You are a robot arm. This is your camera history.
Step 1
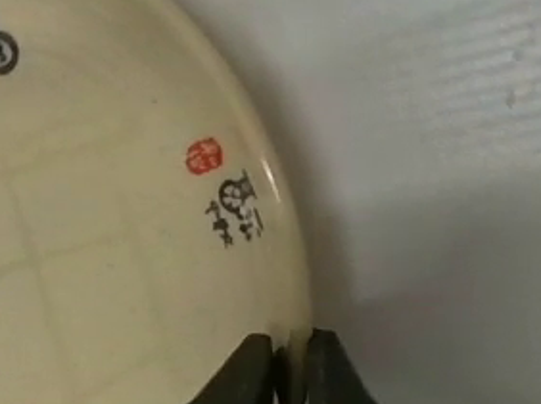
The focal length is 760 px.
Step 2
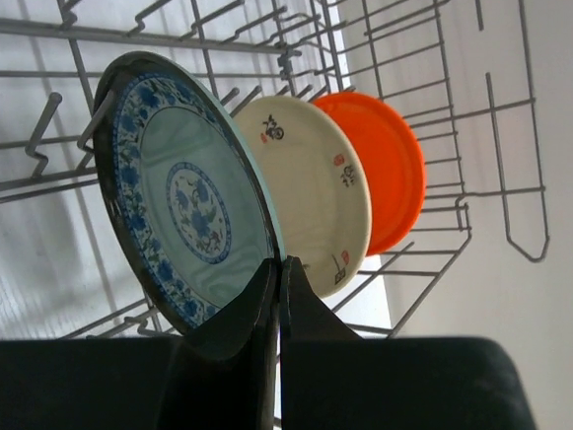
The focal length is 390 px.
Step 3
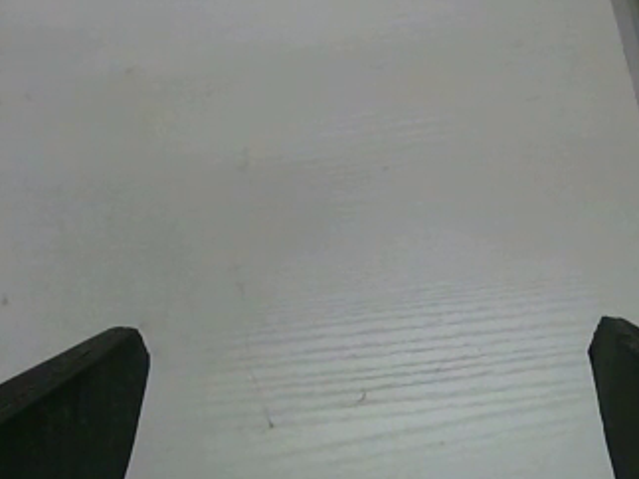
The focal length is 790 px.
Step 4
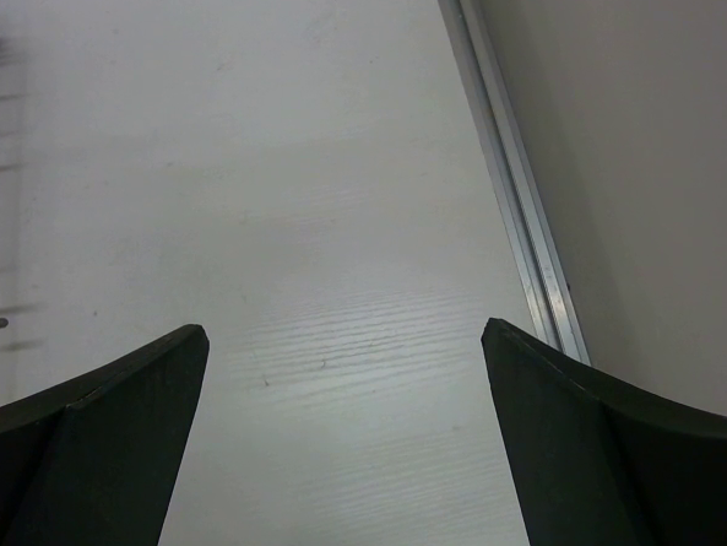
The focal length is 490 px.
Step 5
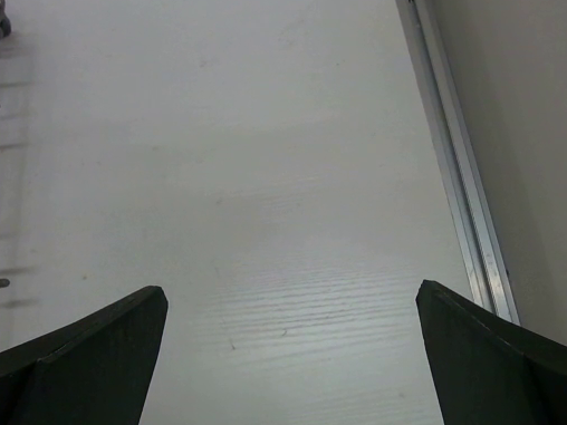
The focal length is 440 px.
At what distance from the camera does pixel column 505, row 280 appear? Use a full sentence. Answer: Pixel column 505, row 280 has a depth from the camera of 33.1 centimetres.
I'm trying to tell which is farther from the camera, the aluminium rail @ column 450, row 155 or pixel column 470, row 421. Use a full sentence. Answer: Measured from the camera, the farther of the aluminium rail @ column 450, row 155 and pixel column 470, row 421 is the aluminium rail @ column 450, row 155.
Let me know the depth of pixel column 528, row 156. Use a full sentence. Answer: From where the picture was taken, pixel column 528, row 156 is about 32.6 centimetres away.
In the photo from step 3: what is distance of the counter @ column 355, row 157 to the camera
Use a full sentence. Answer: Along the camera's viewing axis, the counter @ column 355, row 157 is 34.3 centimetres out.
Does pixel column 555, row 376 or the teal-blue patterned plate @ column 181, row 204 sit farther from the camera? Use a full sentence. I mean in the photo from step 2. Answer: Of pixel column 555, row 376 and the teal-blue patterned plate @ column 181, row 204, the one with the larger depth is pixel column 555, row 376.
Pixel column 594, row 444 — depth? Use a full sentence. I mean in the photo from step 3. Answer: In camera coordinates, pixel column 594, row 444 has a depth of 29.5 centimetres.
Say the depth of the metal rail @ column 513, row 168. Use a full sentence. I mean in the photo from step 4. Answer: The metal rail @ column 513, row 168 sits 36.3 centimetres from the camera.
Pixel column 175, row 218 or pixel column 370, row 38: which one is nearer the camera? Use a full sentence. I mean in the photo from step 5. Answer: For pixel column 175, row 218 versus pixel column 370, row 38, closer to the camera is pixel column 175, row 218.
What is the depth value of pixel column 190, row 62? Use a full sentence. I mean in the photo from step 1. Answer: The image puts pixel column 190, row 62 at a depth of 14.9 centimetres.
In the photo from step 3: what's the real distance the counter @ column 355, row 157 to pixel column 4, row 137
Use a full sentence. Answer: The distance separating the counter @ column 355, row 157 and pixel column 4, row 137 is roughly 15.5 centimetres.
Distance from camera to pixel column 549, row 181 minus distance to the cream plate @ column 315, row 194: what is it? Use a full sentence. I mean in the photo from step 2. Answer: Pixel column 549, row 181 is farther from the camera than the cream plate @ column 315, row 194 by 19.9 centimetres.
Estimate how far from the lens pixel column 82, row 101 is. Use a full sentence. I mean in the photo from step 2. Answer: From the lens, pixel column 82, row 101 is about 28.0 centimetres away.
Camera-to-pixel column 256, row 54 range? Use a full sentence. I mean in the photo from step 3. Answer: In camera coordinates, pixel column 256, row 54 has a depth of 36.3 centimetres.
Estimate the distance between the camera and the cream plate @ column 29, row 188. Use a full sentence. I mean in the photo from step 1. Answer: From where the picture was taken, the cream plate @ column 29, row 188 is about 17.5 centimetres away.
